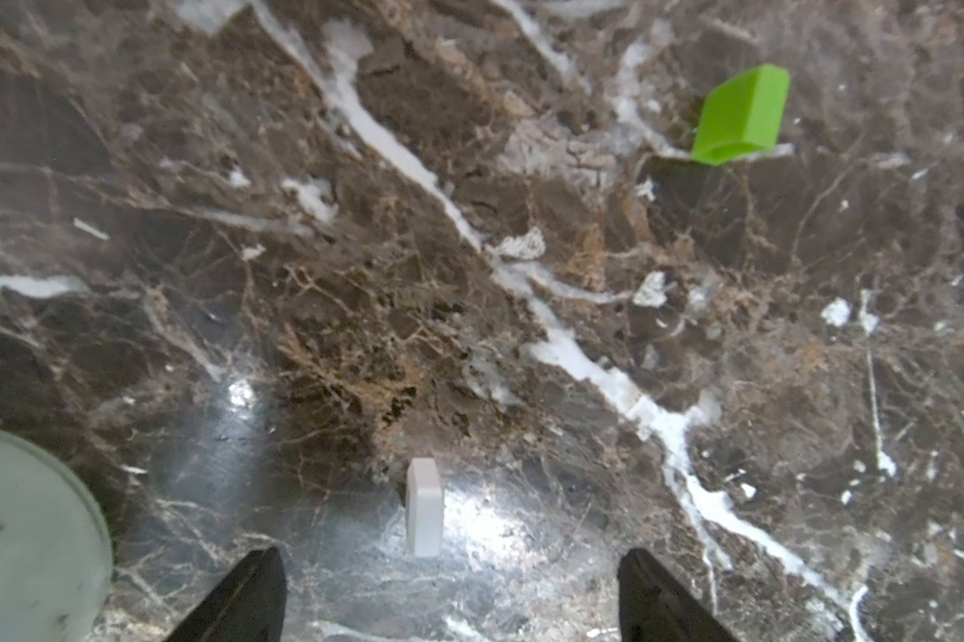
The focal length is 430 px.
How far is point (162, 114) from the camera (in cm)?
9.5
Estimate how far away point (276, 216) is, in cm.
10.2
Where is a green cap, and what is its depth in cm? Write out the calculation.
Pixel: (744, 108)
Edges: (704, 105), (780, 124)
Size in pixels = √((780 - 704)² + (124 - 105)²) = 78 px
Real size ≈ 1.8 cm
Distance = focal length × real size / size in pixels = 430 × 1.8 / 78 = 9.9 cm
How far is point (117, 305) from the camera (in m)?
0.100
